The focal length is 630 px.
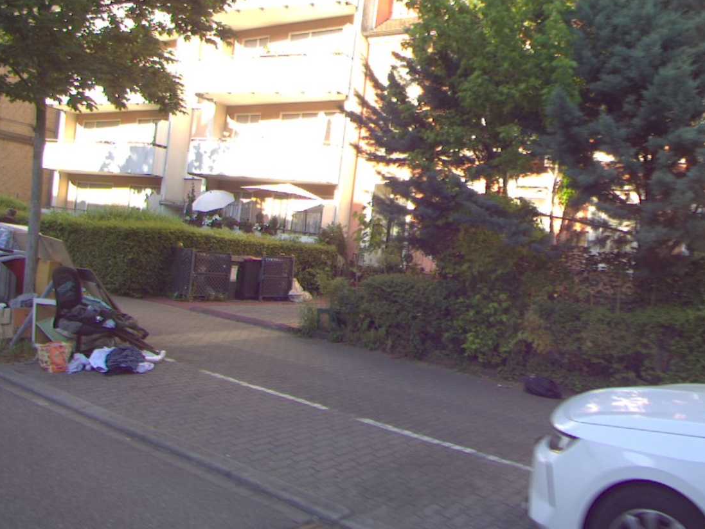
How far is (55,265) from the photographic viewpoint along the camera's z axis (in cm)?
850

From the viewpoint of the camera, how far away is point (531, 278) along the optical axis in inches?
340

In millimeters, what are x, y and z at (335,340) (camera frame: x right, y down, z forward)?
(-254, 1240, 10840)

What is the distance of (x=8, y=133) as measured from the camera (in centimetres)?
3525

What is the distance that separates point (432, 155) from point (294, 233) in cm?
1197

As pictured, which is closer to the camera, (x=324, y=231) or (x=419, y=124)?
(x=419, y=124)

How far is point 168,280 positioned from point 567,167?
34.7 ft

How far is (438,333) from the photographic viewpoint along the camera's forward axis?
971 cm

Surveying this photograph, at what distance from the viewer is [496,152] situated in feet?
31.6

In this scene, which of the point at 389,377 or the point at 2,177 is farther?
the point at 2,177

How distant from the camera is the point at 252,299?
16638mm

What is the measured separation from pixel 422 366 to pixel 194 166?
1592cm

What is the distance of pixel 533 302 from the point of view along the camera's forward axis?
29.5 feet

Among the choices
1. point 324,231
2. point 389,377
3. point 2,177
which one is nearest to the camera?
point 389,377

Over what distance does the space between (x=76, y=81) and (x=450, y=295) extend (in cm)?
546

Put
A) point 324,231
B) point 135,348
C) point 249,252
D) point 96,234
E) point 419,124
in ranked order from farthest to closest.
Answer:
point 324,231 > point 249,252 > point 96,234 > point 419,124 > point 135,348

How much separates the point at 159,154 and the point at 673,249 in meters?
22.0

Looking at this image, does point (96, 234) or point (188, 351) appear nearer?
point (188, 351)

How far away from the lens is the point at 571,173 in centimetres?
711

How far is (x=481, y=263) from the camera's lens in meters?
8.76

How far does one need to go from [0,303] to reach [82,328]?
1712 millimetres

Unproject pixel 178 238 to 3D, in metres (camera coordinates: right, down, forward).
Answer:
(-3.90, -0.58, 15.32)

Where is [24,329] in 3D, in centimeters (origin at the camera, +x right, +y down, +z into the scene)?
(-365, 71, 781)
